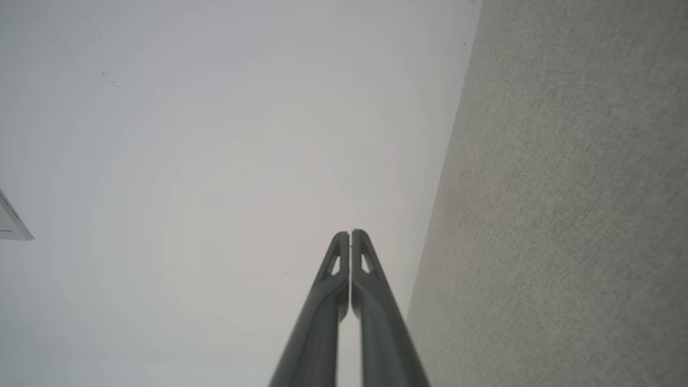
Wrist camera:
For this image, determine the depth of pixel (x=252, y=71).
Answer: About 55.9cm.
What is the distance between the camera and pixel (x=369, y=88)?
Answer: Depth: 56.3cm.
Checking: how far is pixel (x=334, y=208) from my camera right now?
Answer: Depth: 68.8cm.
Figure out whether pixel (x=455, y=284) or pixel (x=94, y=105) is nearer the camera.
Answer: That would be pixel (x=455, y=284).
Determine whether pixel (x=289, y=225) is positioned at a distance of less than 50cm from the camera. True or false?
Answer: False.
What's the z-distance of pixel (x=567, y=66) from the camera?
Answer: Depth: 17.9cm.
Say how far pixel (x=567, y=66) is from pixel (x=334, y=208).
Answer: About 55.2cm, straight-line.
